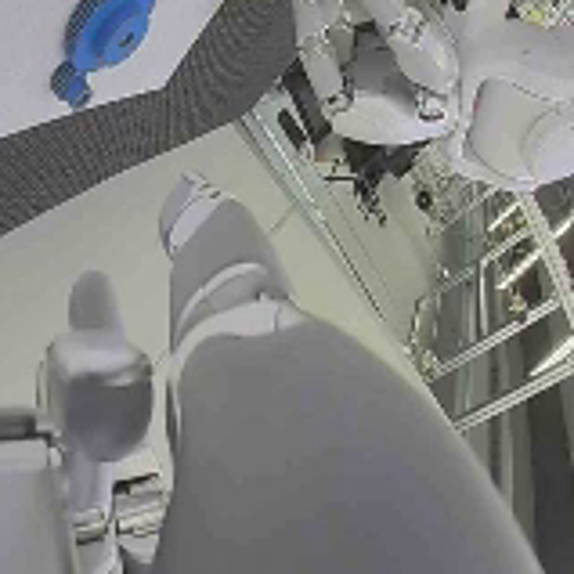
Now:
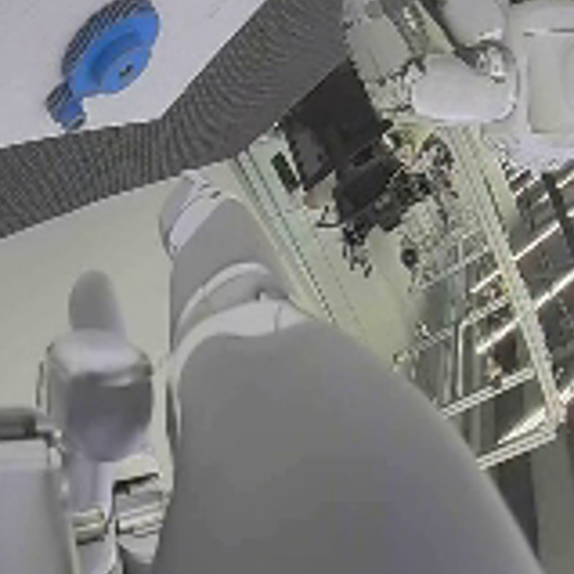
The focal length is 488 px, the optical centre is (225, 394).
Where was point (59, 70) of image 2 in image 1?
[61, 48]
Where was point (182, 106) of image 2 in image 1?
[186, 70]
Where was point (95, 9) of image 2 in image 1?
out of view
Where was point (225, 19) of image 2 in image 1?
out of view
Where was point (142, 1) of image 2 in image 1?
out of view
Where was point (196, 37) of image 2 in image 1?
out of view
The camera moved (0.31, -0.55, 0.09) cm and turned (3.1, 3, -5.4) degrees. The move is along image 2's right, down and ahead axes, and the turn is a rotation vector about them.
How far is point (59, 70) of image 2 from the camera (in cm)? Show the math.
In image 1: (61, 48)
Lens distortion: too large to triangulate
Estimated depth ≈ 25.7 cm
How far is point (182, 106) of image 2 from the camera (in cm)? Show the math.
In image 1: (186, 70)
Lens distortion: too large to triangulate
Estimated depth ≈ 46.1 cm
